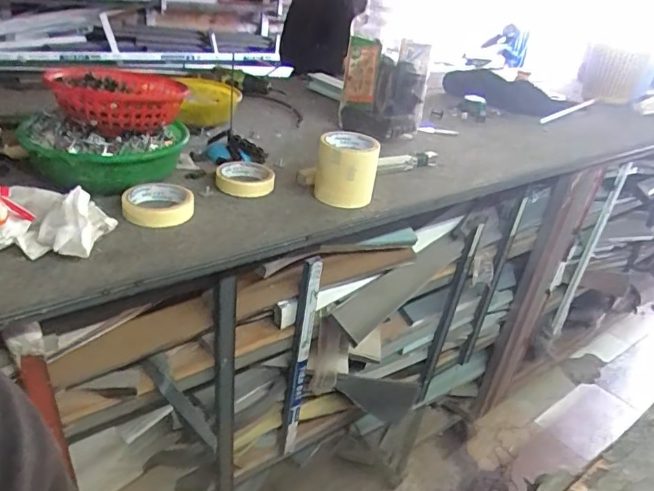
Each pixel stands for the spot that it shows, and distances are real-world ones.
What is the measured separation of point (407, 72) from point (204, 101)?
0.401m

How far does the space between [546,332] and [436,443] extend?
0.540m

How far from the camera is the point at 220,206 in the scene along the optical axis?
758mm

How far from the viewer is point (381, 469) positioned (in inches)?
54.63

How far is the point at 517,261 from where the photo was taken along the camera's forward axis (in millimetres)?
1398

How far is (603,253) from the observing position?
187.6 cm

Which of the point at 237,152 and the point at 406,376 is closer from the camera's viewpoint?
the point at 237,152

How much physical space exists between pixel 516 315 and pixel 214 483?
99.1 cm

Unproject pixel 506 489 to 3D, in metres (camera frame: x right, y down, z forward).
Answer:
(0.563, 0.763, 1.627)

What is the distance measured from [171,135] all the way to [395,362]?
0.744 m

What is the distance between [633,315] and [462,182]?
1.988 metres

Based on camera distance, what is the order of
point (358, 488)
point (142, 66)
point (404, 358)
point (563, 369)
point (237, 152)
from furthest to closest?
point (563, 369), point (142, 66), point (358, 488), point (404, 358), point (237, 152)

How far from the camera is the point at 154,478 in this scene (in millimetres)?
930

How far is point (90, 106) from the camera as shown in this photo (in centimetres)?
64.9

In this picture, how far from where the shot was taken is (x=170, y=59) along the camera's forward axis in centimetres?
193.0

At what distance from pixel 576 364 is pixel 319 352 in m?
1.611

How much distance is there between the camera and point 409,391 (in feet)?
3.682

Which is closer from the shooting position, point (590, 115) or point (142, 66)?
point (590, 115)

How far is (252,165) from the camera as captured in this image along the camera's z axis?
0.835 m

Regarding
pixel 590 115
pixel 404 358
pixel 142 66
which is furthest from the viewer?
pixel 142 66

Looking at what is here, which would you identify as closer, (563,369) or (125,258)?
(125,258)

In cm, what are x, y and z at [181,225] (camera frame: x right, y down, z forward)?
(-19.3, -2.7, 68.8)

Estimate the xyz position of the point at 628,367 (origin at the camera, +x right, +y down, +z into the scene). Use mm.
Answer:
(1327, 538, 2285)
